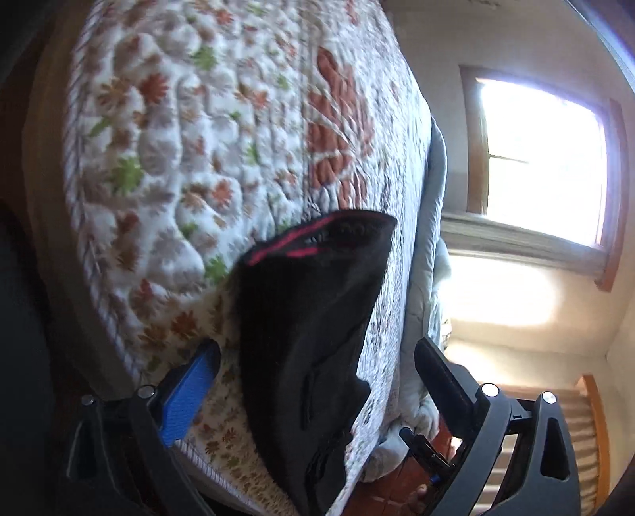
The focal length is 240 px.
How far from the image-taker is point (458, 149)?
1602mm

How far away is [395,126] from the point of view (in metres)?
0.409

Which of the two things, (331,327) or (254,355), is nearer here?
(254,355)

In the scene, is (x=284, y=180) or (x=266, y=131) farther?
(x=284, y=180)

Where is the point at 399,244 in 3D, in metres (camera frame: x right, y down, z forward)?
(0.252, -0.078, 0.717)

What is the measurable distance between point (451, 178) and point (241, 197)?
6.979 feet

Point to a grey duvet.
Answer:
(433,278)

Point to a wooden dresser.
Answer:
(397, 488)

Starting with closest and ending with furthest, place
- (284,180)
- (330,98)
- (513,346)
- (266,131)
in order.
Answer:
(266,131)
(284,180)
(330,98)
(513,346)

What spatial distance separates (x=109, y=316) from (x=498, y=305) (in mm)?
2600

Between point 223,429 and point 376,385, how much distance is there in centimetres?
60.1

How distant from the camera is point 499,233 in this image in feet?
5.160

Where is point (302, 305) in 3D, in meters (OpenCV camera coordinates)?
(-0.007, 0.018, 0.122)

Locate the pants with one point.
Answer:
(314, 326)

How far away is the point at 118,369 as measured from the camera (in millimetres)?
65

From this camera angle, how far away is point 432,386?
0.284 ft

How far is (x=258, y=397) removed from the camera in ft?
0.431

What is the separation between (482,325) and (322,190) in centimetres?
259.9

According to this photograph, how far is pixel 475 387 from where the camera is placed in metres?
0.068

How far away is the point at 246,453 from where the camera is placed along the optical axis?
0.144m
